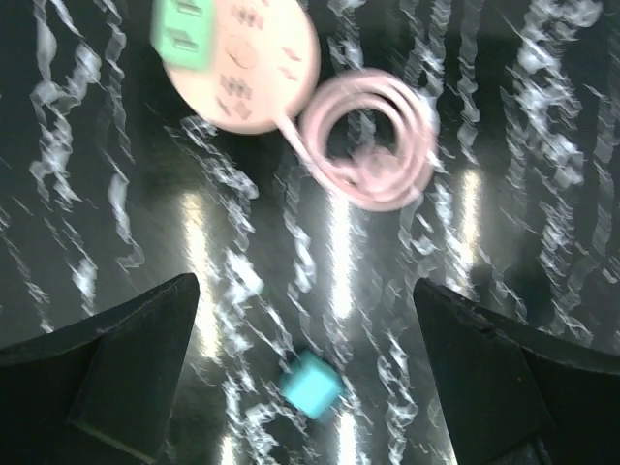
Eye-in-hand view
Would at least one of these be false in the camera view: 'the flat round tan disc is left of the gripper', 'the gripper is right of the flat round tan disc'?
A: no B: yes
A
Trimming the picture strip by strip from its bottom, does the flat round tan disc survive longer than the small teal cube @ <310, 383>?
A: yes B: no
A
